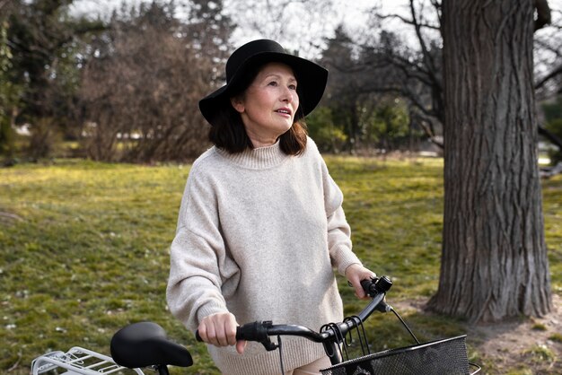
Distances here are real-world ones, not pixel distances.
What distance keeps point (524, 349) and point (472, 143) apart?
164cm

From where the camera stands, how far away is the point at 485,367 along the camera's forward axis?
14.9ft

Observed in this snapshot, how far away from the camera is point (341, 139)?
2266 cm

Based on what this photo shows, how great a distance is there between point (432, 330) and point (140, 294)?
3.24 m

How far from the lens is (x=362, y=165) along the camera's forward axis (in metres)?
18.6

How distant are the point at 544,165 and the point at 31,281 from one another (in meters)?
17.1

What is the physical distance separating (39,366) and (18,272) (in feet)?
17.0

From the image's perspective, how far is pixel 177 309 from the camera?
2.10 meters

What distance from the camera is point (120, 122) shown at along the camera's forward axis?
2031cm

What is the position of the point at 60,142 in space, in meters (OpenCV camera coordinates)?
(-7.66, -1.58, 21.56)

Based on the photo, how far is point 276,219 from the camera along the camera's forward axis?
7.67 ft

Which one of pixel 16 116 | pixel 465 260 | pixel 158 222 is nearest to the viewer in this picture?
pixel 465 260

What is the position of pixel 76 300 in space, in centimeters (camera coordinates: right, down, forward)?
(-215, 119, 654)

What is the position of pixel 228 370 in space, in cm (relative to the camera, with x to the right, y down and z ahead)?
(-20, 72, 242)

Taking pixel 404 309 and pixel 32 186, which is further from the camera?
pixel 32 186

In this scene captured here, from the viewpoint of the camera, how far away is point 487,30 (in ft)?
16.1

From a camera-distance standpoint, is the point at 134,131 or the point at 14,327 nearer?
the point at 14,327

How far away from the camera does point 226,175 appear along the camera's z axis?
234cm

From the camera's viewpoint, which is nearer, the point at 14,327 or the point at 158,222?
the point at 14,327

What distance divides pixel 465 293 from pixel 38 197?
9289 millimetres

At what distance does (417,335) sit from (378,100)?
39.8 feet

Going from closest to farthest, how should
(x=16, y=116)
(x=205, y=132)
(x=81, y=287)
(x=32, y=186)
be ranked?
(x=81, y=287) < (x=32, y=186) < (x=205, y=132) < (x=16, y=116)

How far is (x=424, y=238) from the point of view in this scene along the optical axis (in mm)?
9508
